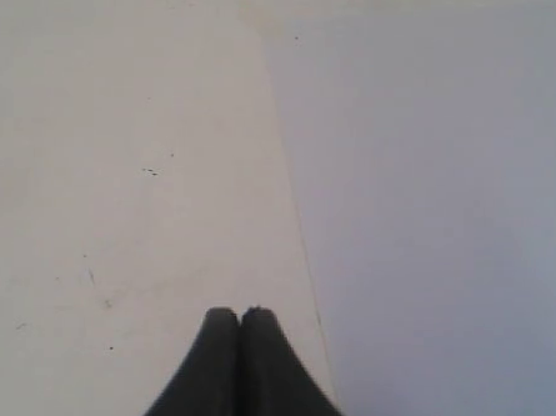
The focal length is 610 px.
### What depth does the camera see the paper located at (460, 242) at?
about 0.285 m

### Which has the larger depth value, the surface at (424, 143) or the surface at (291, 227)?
the surface at (424, 143)

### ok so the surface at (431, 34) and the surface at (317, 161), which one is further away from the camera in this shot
the surface at (431, 34)

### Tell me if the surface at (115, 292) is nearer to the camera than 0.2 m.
no

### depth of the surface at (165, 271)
about 0.263 m

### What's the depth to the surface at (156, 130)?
about 0.325 m

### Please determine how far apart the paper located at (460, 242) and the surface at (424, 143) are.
about 0.067 m

